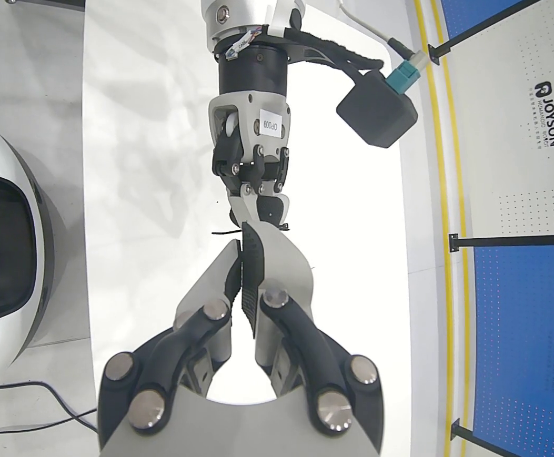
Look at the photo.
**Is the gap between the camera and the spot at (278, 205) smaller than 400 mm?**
Yes

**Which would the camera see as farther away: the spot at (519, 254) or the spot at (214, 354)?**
The spot at (519, 254)

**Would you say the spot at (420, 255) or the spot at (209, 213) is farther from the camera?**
The spot at (420, 255)

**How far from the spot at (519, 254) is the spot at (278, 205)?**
1806 mm

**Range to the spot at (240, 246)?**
118 mm

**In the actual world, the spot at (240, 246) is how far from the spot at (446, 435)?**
2402 mm

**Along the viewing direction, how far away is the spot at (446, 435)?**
1722 mm

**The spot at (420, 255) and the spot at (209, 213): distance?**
1516 mm

